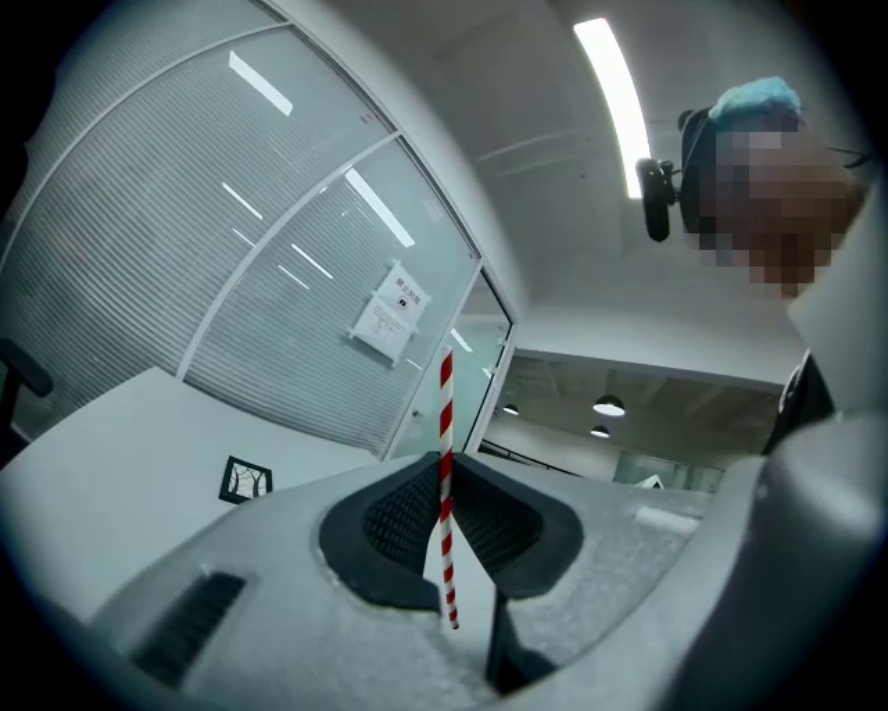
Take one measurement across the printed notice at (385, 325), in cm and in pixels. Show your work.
Actual size ≈ 22.6 cm
Edges: (373, 346), (395, 311)
Size in the image = √((395 − 373)² + (346 − 311)²) = 41 px
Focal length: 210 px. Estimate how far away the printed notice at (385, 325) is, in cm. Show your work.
Depth = focal length × actual size / size in the image = 210 × 22.6 / 41 = 115.8 cm
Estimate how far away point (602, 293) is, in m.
2.04
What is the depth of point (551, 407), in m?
5.84
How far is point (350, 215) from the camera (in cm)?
85.2
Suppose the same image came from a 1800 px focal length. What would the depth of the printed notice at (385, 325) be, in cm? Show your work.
Depth = focal length × actual size / size in the image = 1800 × 22.6 / 41 = 992.2 cm
